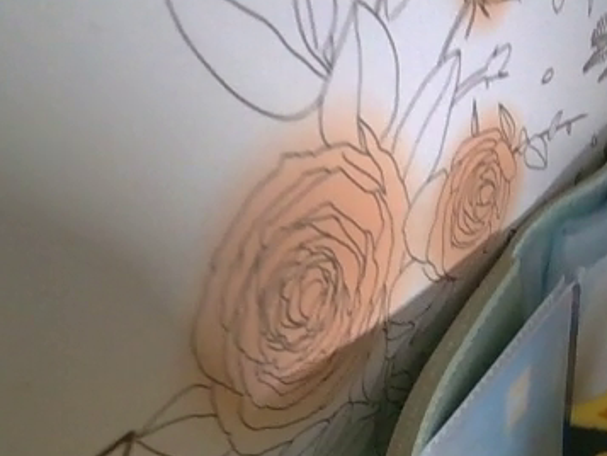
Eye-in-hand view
> Find the depth of the spot at (192, 395).
7.3 centimetres.
> Please compare the spot at (167, 293) and the spot at (543, 341) and say which is nearer to the camera.
The spot at (167, 293).
> Where along the depth axis is the spot at (286, 421), counting from the camera?
Close to 8.8 centimetres.
> the depth at the spot at (164, 349)?
Somewhere near 6.8 centimetres.
> How much distance lies between the spot at (192, 395) and the spot at (164, 349), point to point?
About 0.8 centimetres.
> Please report the distance between the lens and the spot at (544, 17).
Somewhere near 11.4 centimetres.
> So how far away from us is the spot at (233, 97) in this picture?
Close to 6.6 centimetres.
